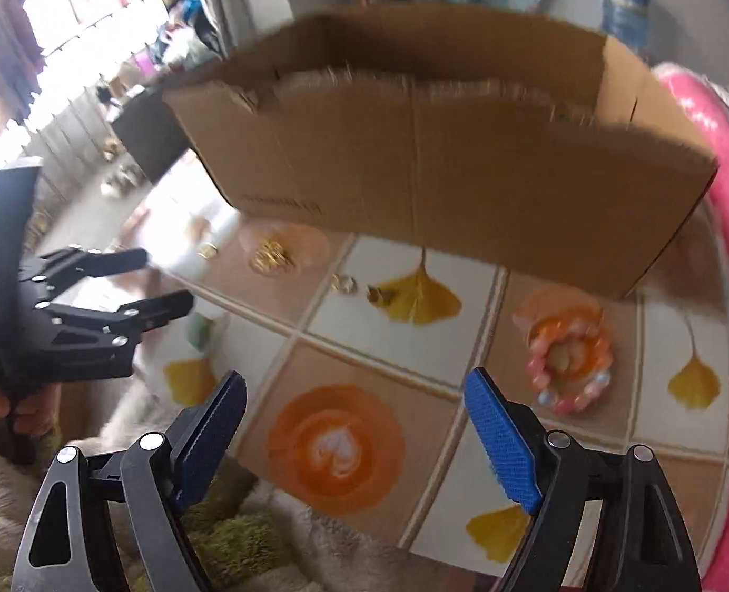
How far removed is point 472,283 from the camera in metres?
0.19

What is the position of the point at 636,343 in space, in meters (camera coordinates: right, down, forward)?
(0.172, 0.030, 0.153)

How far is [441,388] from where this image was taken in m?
0.16

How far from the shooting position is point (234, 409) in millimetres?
96

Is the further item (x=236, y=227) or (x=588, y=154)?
(x=236, y=227)

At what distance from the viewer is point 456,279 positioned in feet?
0.64

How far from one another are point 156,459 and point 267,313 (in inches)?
5.57

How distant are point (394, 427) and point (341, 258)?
0.365ft

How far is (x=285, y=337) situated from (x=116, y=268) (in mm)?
163

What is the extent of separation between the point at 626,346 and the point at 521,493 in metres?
0.15

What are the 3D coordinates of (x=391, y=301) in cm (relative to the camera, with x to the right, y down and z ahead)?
(1.6, 0.3, 19.2)

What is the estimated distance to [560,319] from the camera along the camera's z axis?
16.9 centimetres

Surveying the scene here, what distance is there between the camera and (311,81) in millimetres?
124

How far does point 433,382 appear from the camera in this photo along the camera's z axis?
164mm

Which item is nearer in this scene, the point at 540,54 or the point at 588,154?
the point at 588,154

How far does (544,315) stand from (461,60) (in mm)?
230

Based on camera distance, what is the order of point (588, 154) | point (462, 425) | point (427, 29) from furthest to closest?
point (427, 29), point (462, 425), point (588, 154)

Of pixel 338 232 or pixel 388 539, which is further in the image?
pixel 338 232

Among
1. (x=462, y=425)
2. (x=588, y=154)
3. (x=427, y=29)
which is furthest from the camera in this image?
(x=427, y=29)

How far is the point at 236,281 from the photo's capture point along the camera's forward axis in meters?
0.21

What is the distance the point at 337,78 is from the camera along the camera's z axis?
0.12 metres

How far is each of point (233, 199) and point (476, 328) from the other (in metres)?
0.20

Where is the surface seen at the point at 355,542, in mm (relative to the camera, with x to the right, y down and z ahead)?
(-3, 119, 126)
